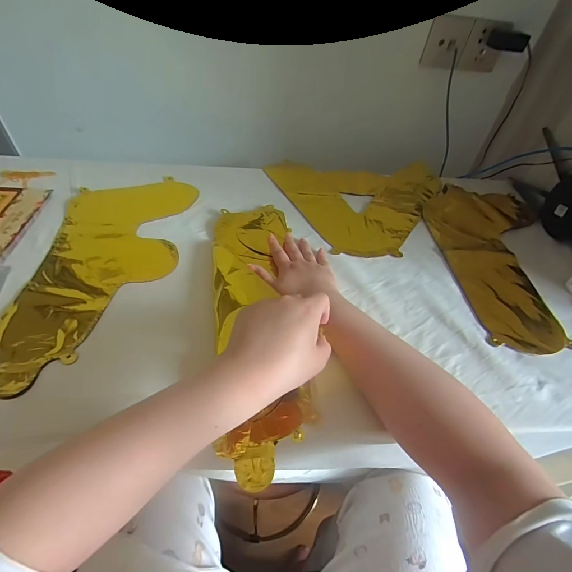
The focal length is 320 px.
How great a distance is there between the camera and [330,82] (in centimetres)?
85.8

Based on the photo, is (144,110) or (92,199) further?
(144,110)

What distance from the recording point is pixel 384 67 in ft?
2.561

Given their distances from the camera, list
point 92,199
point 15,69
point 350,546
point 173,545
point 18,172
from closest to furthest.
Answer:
point 173,545 < point 350,546 < point 92,199 < point 18,172 < point 15,69

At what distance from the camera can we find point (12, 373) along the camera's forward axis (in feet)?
1.165

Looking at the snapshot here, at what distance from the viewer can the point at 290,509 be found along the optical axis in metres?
0.930

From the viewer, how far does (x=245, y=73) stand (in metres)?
0.875

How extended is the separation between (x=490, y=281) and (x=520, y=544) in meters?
0.394

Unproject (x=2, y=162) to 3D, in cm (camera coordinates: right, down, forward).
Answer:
(-59.6, -26.0, 66.7)

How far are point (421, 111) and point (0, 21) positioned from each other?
0.966 metres

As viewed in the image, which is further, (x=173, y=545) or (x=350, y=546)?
(x=350, y=546)

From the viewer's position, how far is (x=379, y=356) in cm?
33.2

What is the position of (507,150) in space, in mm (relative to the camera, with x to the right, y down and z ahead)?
(527, -322, 754)

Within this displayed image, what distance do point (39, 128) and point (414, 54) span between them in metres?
0.944

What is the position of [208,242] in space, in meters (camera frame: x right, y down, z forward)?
(-0.130, -0.073, 0.530)

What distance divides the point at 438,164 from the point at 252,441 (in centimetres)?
76.7

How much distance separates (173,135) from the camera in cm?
92.4

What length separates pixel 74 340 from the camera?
39.3 centimetres

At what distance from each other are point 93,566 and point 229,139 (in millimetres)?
978

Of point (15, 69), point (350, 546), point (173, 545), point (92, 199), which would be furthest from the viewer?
point (15, 69)

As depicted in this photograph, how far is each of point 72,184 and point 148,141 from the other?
0.367 metres

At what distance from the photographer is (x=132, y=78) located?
817mm

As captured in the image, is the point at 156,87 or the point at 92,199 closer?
the point at 92,199
